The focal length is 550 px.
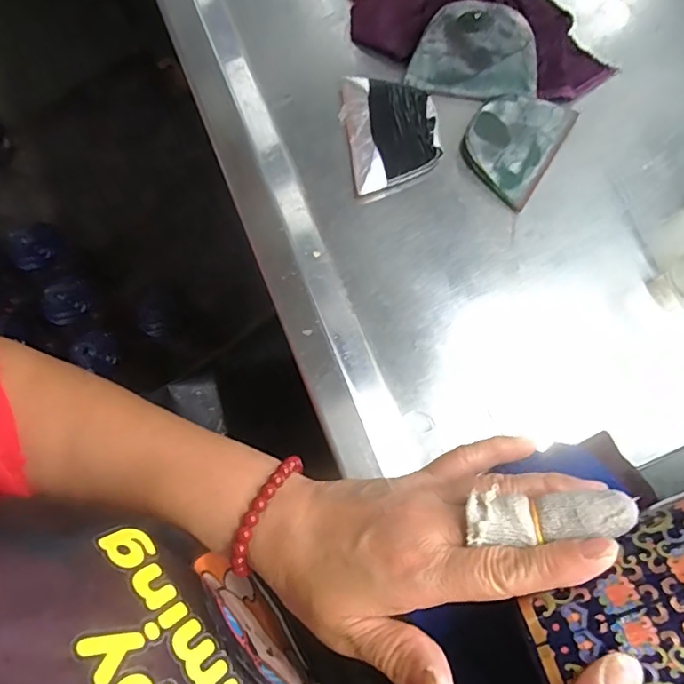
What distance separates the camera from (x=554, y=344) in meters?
0.341

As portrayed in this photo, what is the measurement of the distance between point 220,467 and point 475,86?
29.7 cm

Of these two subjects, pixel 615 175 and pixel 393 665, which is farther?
pixel 615 175

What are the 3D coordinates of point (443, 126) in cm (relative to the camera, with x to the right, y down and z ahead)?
(6.9, -14.1, 37.7)

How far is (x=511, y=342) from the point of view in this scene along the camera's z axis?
341mm

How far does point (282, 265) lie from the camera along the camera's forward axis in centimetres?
35.3

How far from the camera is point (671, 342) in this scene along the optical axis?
1.115 ft

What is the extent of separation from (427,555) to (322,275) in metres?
0.191

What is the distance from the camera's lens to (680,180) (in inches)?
14.59

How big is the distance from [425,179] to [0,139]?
0.968 meters

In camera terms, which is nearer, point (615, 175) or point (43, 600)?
point (43, 600)

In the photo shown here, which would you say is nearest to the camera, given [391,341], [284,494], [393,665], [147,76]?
[393,665]

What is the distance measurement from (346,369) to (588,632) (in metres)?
0.189

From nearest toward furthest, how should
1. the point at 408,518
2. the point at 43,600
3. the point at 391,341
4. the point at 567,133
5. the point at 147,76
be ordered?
the point at 43,600 → the point at 408,518 → the point at 391,341 → the point at 567,133 → the point at 147,76

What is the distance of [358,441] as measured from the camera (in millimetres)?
318

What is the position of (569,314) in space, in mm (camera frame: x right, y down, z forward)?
(146, -16, 345)

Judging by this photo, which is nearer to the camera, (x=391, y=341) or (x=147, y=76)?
(x=391, y=341)

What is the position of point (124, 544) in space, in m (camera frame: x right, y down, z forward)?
(-0.088, 0.083, 0.221)

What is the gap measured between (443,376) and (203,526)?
0.531 feet

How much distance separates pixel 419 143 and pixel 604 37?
0.517 feet

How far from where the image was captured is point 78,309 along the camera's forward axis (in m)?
0.843

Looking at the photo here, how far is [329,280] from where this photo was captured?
0.352 m

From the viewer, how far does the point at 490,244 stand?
1.179 feet
